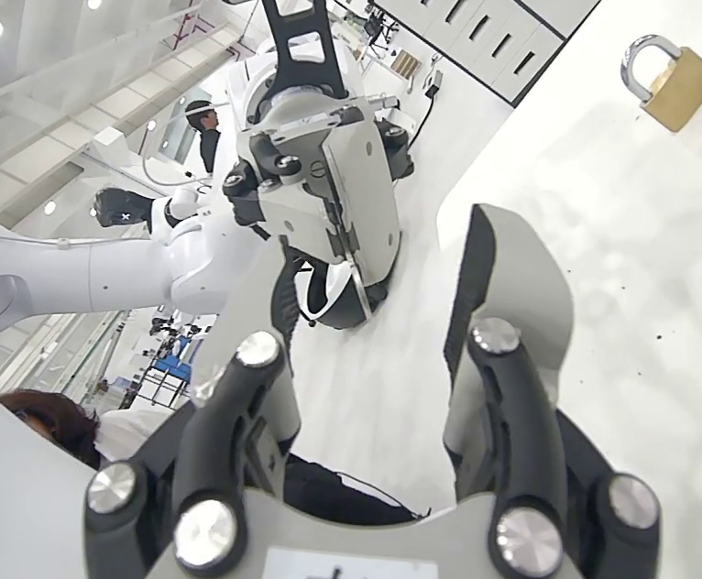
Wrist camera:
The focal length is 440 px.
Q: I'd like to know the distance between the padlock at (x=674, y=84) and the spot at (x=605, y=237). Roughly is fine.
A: About 11 cm
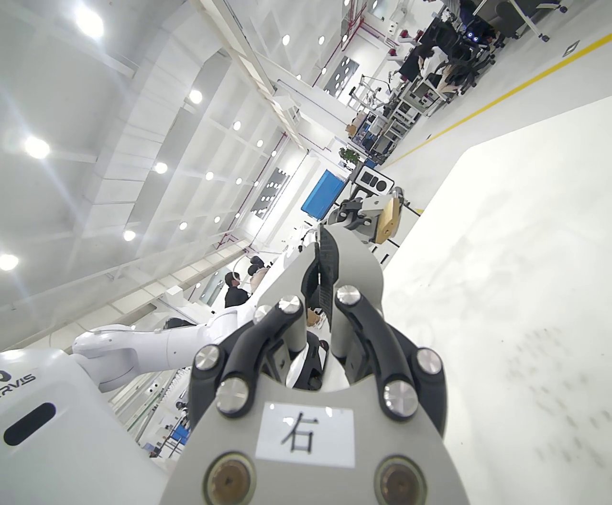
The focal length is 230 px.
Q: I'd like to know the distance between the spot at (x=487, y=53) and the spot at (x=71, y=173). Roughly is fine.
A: About 576 cm
